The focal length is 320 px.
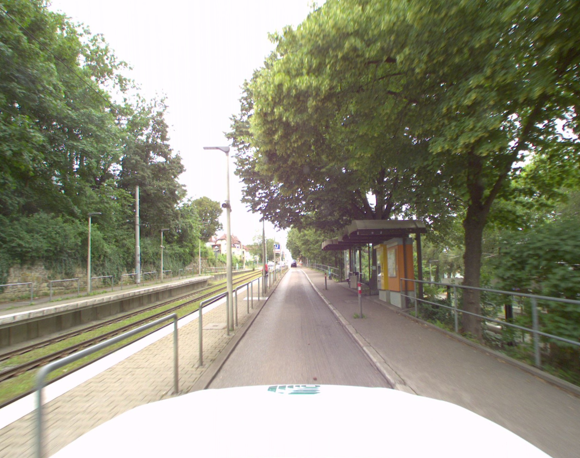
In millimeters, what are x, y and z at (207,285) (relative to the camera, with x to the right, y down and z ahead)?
(-9027, 6189, 34866)

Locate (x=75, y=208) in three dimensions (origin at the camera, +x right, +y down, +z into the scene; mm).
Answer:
(-13250, -1221, 20195)

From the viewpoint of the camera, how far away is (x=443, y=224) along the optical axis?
45.6 ft

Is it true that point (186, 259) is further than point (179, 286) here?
Yes

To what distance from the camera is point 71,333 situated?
38.4 ft

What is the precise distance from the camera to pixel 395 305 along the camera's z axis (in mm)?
9598

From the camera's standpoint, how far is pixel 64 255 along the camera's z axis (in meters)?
17.8

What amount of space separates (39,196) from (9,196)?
15.5ft

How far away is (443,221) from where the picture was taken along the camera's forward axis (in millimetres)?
14125

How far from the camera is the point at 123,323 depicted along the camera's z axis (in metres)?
14.2

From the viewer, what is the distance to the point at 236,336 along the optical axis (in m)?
6.36

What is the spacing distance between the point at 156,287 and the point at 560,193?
21069 millimetres

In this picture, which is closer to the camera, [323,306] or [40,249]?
[323,306]

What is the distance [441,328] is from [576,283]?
8.84ft

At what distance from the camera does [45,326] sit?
1229 cm

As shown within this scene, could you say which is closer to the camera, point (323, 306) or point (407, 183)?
point (407, 183)

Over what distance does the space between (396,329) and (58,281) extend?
59.6 feet

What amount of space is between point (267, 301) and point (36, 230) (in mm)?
12213

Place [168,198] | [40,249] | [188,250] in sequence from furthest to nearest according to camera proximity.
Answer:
[188,250] → [168,198] → [40,249]

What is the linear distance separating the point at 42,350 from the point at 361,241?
39.2ft

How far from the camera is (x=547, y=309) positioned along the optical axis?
14.3 feet

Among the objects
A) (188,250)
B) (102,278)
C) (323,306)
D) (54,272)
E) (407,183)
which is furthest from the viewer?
(188,250)

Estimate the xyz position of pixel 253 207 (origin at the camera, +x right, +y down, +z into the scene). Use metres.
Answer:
(-1.63, -0.91, 14.46)
